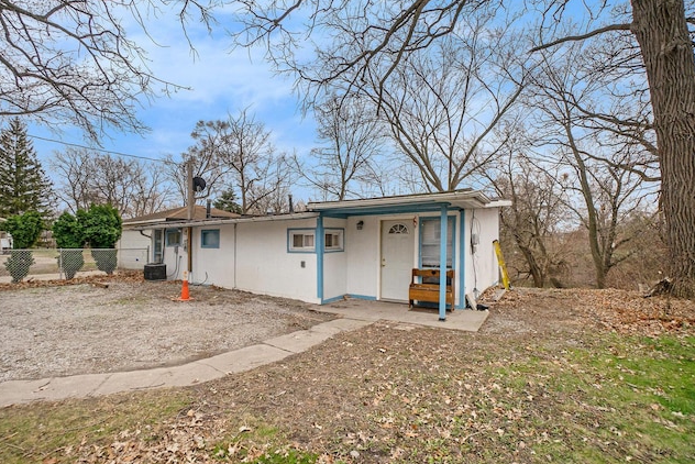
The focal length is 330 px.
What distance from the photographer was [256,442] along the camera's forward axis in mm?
2475

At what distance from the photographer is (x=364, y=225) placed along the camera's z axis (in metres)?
8.35

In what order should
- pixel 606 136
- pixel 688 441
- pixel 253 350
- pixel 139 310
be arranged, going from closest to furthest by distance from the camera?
1. pixel 688 441
2. pixel 253 350
3. pixel 139 310
4. pixel 606 136

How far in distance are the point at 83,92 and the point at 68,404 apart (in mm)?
5701

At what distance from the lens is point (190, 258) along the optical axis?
1119cm

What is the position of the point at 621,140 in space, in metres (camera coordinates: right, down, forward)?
(7.47, -2.50, 9.07)

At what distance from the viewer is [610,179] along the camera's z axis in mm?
14246

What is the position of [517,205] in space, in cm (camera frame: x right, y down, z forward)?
(836, -133, 1637)

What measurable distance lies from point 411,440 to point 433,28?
6.40 meters

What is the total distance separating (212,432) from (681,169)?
7968mm

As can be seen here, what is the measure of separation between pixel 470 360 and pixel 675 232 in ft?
15.8

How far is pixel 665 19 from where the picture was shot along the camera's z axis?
5.67 meters

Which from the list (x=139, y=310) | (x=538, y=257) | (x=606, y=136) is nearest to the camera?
(x=139, y=310)

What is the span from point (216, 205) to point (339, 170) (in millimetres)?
11407

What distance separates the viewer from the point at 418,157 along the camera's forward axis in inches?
692

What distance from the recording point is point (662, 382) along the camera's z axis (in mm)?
3448

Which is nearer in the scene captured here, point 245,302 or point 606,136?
point 245,302

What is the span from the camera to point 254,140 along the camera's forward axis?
23.6 m

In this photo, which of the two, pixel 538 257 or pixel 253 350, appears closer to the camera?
pixel 253 350

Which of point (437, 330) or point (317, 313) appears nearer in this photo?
point (437, 330)

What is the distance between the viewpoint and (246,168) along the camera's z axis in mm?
24014

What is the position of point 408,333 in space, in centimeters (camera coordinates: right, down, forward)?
(101, 168, 550)

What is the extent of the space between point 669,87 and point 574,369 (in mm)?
5368
